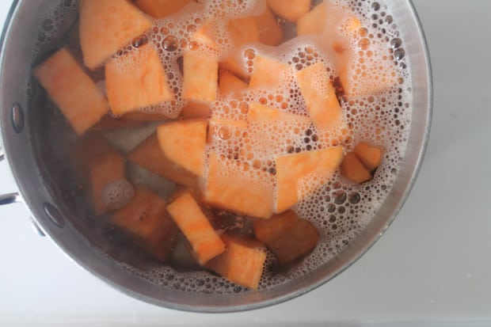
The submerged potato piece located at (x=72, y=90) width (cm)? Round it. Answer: 2 centimetres
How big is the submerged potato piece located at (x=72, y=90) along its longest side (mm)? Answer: 38 millimetres
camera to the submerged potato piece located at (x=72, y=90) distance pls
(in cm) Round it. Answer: 37 centimetres
